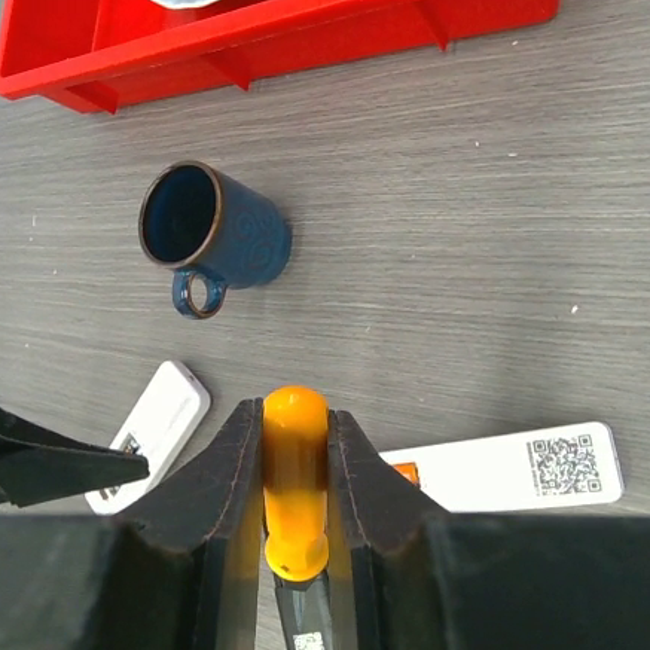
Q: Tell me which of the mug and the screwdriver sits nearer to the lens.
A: the screwdriver
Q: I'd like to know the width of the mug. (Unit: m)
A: 0.077m
